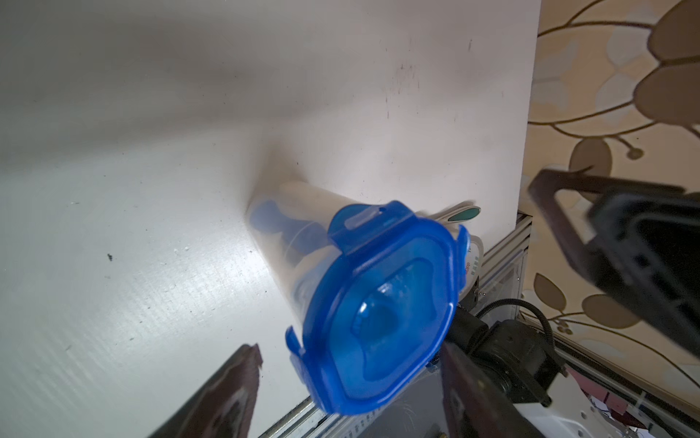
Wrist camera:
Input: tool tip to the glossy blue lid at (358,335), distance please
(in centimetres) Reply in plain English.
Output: My estimate: 1.0 cm.
